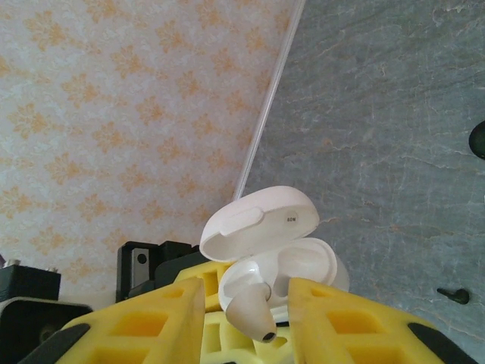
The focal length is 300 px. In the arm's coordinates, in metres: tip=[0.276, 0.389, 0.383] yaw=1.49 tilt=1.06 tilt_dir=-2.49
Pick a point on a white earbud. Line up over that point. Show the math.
White earbud: pixel (248, 314)
Spot straight below the gripper: (251, 290)
Gap right in the picture ≈ 0.003 m
Gap up in the picture ≈ -0.007 m
Picture right, in the arm's axes = (cos(yaw), sin(yaw)) = (cos(1.49), sin(1.49)) = (0.081, 0.997)
Picture up, in the arm's axes = (-sin(yaw), cos(yaw)) = (-0.997, 0.081)
Move = gap right × picture right + gap up × picture up = 0.003 × (0.081, 0.997) + (-0.007) × (-0.997, 0.081) = (0.007, 0.002) m
Target = tip + move = (0.276, 0.389) + (0.007, 0.002) = (0.283, 0.391) m
Distance to move = √(0.007² + 0.002²) = 0.007 m
Lined up before the move (within 0.02 m)? 0.007 < 0.02, so yes
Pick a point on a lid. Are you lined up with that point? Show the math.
Lid: pixel (271, 216)
Spot straight below the gripper: (251, 290)
Gap right in the picture ≈ 0.005 m
Gap up in the picture ≈ 0.023 m
Picture right, in the arm's axes = (cos(yaw), sin(yaw)) = (cos(1.49), sin(1.49)) = (0.081, 0.997)
Picture up, in the arm's axes = (-sin(yaw), cos(yaw)) = (-0.997, 0.081)
Move = gap right × picture right + gap up × picture up = 0.005 × (0.081, 0.997) + 0.023 × (-0.997, 0.081) = (-0.023, 0.007) m
Target = tip + move = (0.276, 0.389) + (-0.023, 0.007) = (0.253, 0.396) m
Distance to move = √((-0.023)² + 0.007²) = 0.024 m
Lined up (within 0.02 m)? 0.024 ≥ 0.02, so no
